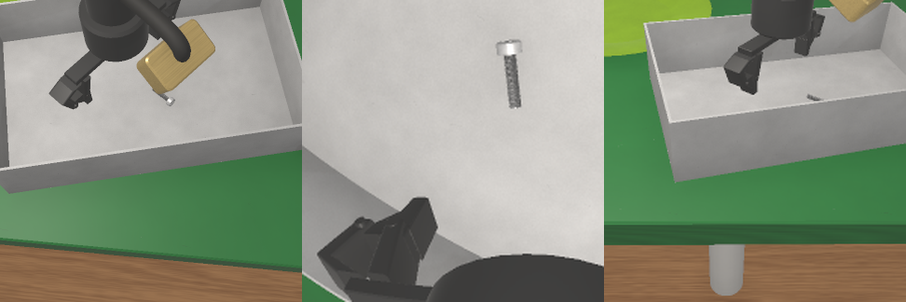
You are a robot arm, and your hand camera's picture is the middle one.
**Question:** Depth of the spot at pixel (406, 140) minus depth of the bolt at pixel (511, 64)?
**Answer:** 37 millimetres.

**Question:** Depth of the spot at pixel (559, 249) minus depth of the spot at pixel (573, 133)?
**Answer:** 29 millimetres.

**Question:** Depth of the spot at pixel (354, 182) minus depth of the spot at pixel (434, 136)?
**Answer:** 28 millimetres.

